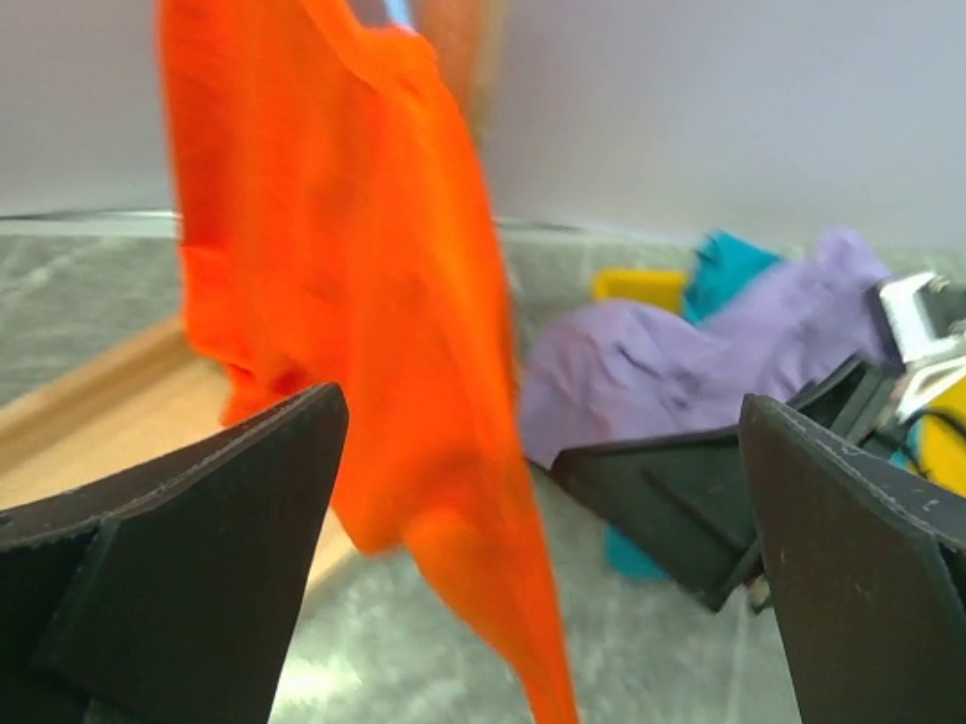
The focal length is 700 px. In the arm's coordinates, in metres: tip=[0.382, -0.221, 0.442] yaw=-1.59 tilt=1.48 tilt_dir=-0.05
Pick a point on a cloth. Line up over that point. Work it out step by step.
Cloth: pixel (288, 283)
Spot straight below the gripper: (421, 673)
Gap right in the picture ≈ -0.108 m
Gap up in the picture ≈ 0.169 m
Picture right, in the arm's axes = (cos(yaw), sin(yaw)) = (cos(-1.59), sin(-1.59)) = (-0.019, -1.000)
Picture up, in the arm's axes = (-sin(yaw), cos(yaw)) = (1.000, -0.019)
Move = gap right · picture right + gap up · picture up = -0.108 · (-0.019, -1.000) + 0.169 · (1.000, -0.019) = (0.171, 0.105) m
Target = tip + move = (0.382, -0.221) + (0.171, 0.105) = (0.553, -0.116) m
Length of the move = √(0.171² + 0.105²) = 0.201 m
Lined up before the move (within 0.02 m)? 0.201 ≥ 0.02, so no
